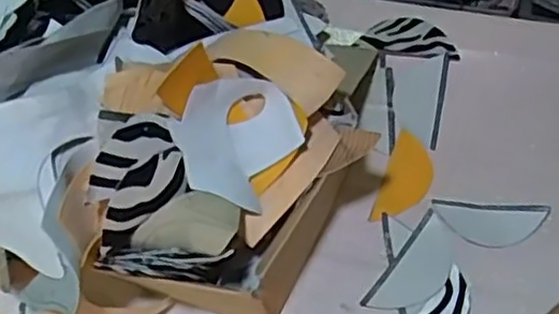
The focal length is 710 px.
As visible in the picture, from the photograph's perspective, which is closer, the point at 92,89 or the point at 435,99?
the point at 92,89

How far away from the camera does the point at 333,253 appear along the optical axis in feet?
2.149

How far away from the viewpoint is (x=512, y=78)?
733 millimetres

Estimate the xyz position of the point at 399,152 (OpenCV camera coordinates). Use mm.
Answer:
(120, -4, 697)

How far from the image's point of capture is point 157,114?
0.531 meters

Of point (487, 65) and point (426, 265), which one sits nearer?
point (426, 265)

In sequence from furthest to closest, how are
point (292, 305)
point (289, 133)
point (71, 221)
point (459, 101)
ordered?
point (459, 101), point (292, 305), point (289, 133), point (71, 221)

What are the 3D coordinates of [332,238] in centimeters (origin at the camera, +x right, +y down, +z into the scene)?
(5.0, 7.7, 66.6)

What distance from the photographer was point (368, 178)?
2.292ft

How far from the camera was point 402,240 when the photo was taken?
646 millimetres

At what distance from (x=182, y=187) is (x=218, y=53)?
12.4cm

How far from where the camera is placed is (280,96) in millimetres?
571

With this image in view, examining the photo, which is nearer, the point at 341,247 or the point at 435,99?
the point at 341,247

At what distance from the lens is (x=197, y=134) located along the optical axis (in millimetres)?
552

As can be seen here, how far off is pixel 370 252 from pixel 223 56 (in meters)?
0.222

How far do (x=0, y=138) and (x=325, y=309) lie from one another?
0.297 meters

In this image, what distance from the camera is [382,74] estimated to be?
2.488 feet

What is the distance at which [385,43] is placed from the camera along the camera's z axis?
29.97 inches

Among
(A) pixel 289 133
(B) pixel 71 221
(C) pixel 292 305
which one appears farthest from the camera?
(C) pixel 292 305

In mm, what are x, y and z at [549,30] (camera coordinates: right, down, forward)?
(293, -138, 748)

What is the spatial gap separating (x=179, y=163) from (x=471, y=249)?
0.918 ft

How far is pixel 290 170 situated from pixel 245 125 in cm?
5.2

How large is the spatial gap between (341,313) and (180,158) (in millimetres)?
204
